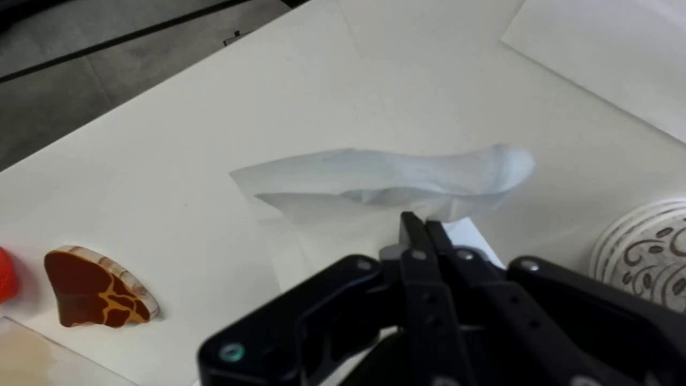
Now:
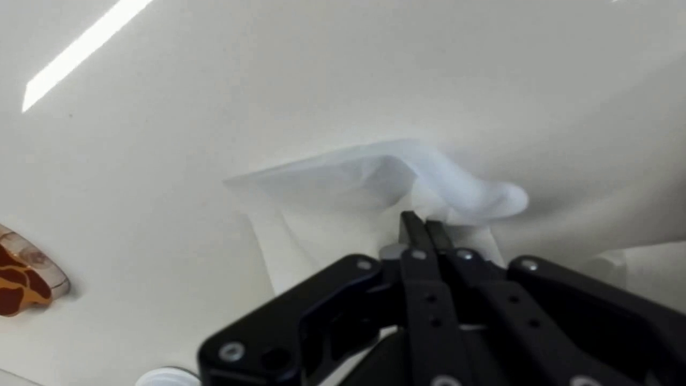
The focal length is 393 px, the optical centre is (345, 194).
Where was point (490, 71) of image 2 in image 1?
hidden
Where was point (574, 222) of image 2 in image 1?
hidden
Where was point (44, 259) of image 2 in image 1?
[145, 292]
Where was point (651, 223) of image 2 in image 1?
hidden
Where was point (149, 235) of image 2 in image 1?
[224, 286]
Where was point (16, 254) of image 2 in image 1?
[130, 288]
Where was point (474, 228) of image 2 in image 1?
hidden
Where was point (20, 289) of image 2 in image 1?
[128, 311]
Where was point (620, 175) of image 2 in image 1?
hidden
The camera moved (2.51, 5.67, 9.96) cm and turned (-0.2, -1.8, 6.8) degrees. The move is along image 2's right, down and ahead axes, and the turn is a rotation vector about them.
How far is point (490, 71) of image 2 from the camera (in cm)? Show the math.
Match in image 1: hidden, so can't triangulate
Depth ≈ 15.3 cm
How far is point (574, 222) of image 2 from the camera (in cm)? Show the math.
Match in image 1: hidden, so can't triangulate
Depth ≈ 16.3 cm
